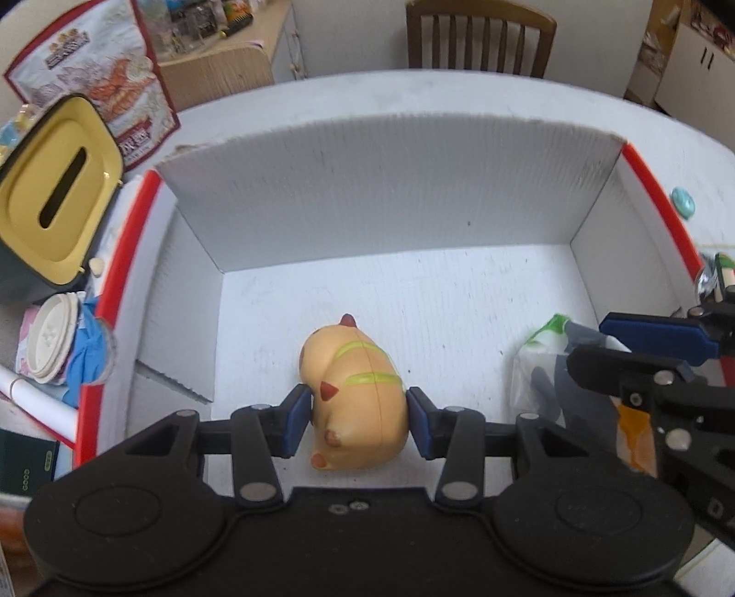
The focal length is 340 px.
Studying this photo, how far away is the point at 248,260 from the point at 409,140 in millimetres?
137

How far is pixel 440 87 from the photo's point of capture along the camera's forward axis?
13.65 inches

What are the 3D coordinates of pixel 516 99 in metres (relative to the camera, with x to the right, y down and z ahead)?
(0.194, -0.266, 0.333)

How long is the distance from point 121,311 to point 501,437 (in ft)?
0.493

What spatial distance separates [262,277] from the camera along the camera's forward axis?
23.7cm

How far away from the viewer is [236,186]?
6.78 inches

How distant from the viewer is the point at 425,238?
22.5 cm

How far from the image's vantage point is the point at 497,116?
0.467 ft

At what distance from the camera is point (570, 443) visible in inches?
2.90

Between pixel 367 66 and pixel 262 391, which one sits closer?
pixel 262 391

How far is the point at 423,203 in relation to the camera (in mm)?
197

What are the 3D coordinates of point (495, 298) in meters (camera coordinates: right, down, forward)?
(0.090, -0.010, 0.217)

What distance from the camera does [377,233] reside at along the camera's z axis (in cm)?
21.9

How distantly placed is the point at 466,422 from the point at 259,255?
0.182 m

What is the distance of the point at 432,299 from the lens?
0.220 m

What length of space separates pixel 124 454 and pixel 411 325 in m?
0.177

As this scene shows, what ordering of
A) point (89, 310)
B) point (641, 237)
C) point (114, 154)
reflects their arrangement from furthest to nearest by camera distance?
point (114, 154), point (89, 310), point (641, 237)

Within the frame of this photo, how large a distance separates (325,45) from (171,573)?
1.131m

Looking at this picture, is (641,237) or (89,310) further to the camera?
(89,310)

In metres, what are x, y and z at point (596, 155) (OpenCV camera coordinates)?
(0.140, -0.094, 0.152)

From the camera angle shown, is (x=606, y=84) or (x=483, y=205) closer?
(x=483, y=205)

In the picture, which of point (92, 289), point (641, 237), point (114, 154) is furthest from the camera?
point (114, 154)

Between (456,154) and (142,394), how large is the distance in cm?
19.6
